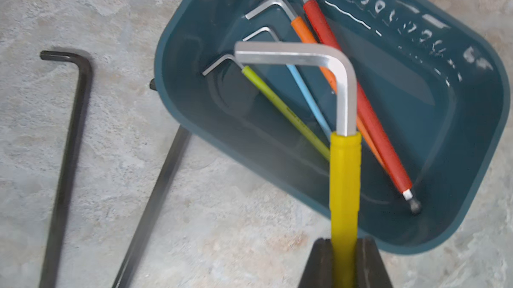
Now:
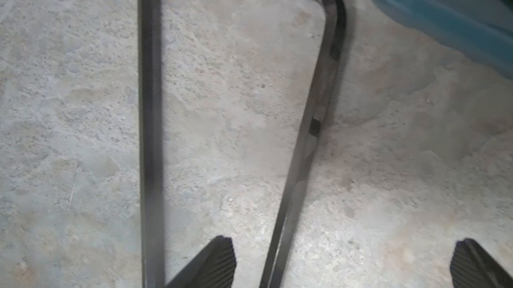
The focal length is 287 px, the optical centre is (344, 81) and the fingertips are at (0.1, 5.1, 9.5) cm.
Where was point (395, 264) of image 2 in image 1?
[208, 251]
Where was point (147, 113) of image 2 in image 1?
[68, 155]
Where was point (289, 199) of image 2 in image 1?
[150, 211]
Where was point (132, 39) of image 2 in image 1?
[68, 109]
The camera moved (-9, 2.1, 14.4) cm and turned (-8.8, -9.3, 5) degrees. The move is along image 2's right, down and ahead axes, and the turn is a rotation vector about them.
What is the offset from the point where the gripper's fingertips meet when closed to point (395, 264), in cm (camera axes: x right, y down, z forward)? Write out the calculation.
Same point in image 1: (208, 251)
Lens distortion: small
With the camera's turn undone = (208, 251) rotated by (8.8, 9.3, -5) degrees = (280, 197)
Parallax in x = 280 - 395 = -115 px
Pixels from centre = 280 - 344 = -64 px
Depth = (focal length * move right - pixels from centre * move ahead) / parallax = (287 * (-9) - (-64) * 14.4) / (-115) = (-2583 - (-921.6)) / (-115) = -1661.4 / (-115) = 14.4 cm
Right of the camera: about 2.6 cm
Down from the camera: about 8.5 cm
From the fingertips = (right, down, depth) - fingertips = (2.6, 8.5, 14.4) - (0.1, 5.1, 9.5) = (2.5, 3.4, 4.9) cm
Would closing now pinch that exact spot? no
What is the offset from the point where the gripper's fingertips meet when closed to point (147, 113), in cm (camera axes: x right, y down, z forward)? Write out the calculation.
Same point in image 1: (68, 155)
Lens distortion: small, but non-square pixels can throw off triangulation
Depth by eye: about 14.6 cm
Right of the camera = (x - centre x) * depth / focal length = (147 - 344) * 14.6 / 287 = -10.0 cm
Down from the camera = (y - centre y) * depth / focal length = (113 - 81) * 14.6 / 287 = 1.6 cm
From the fingertips = (right, down, depth) - fingertips = (-10.0, 1.6, 14.6) - (0.1, 5.1, 9.5) = (-10.1, -3.5, 5.1) cm
Would closing now pinch that exact spot? no
